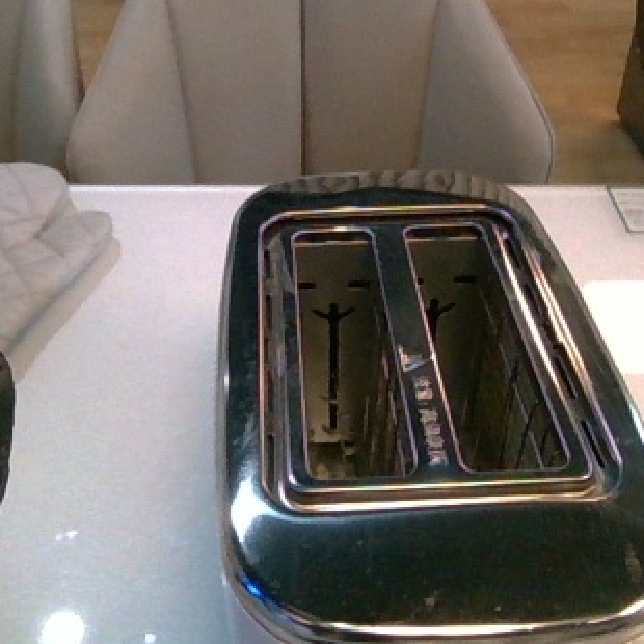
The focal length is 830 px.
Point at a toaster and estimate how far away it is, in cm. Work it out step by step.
Location: (441, 401)
Edges: (219, 438), (631, 396)
Span in the image = sqrt((631 - 219)^2 + (438 - 396)^2) = 414 px
Actual span ≈ 15.3 cm
Distance = focal length * actual span / span in the image = 830 * 15.3 / 414 = 30.7 cm
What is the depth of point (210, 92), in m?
0.900
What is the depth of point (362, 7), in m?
0.890
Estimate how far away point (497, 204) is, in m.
0.409
